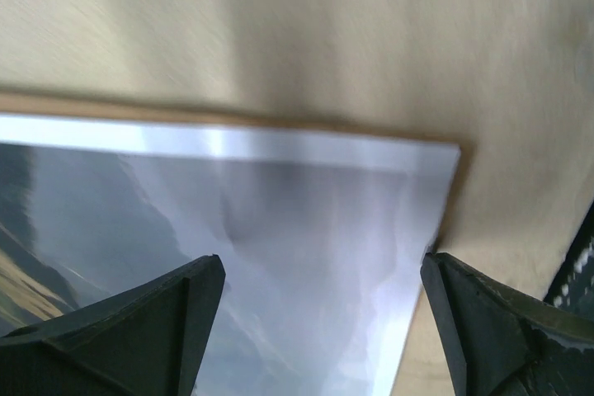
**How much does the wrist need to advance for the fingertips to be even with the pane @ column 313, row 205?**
1.3 centimetres

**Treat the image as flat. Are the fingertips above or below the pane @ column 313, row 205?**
Below

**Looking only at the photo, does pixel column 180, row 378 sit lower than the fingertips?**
Yes

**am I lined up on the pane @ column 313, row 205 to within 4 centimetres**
Yes

